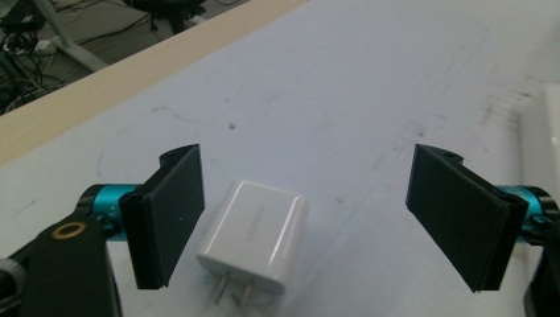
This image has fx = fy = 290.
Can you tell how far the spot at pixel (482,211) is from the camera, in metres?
about 0.072 meters
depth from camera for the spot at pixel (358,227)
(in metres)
about 0.174 meters
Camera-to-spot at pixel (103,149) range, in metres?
about 0.201 meters
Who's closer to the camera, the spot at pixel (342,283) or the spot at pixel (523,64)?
the spot at pixel (342,283)
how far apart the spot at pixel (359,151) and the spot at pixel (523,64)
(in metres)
about 0.225 meters
